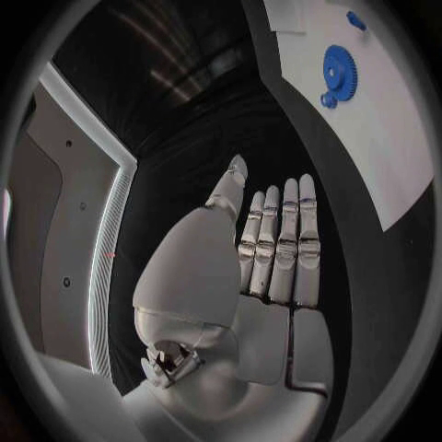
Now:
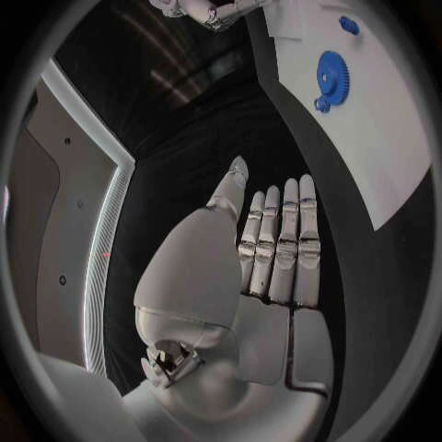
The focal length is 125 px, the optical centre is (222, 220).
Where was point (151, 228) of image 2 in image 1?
[154, 228]
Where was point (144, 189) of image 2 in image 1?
[146, 189]
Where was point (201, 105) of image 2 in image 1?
[202, 103]
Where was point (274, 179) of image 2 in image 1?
[276, 178]
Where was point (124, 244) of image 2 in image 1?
[127, 245]
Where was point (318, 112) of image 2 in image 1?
[324, 108]
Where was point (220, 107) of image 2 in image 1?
[221, 105]
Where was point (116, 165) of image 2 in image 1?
[118, 165]
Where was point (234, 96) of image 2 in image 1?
[235, 93]
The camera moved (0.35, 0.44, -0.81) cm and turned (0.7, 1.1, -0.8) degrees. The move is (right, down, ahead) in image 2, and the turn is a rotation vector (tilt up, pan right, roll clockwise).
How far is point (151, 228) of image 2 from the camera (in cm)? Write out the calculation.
In image 1: (154, 228)
Lens distortion: too large to triangulate
Estimated depth ~ 91.0 cm
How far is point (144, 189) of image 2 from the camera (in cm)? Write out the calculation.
In image 1: (146, 189)
Lens distortion: too large to triangulate
Estimated depth ~ 119.5 cm
